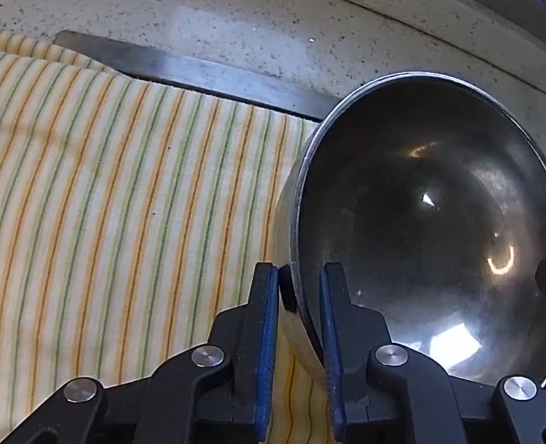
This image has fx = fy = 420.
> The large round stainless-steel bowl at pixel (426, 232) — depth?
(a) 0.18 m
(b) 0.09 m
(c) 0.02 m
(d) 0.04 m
a
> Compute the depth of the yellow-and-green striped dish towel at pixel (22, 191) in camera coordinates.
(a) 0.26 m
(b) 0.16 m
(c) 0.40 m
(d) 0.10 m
b
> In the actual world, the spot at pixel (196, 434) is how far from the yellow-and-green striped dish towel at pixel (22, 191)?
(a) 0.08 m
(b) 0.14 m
b
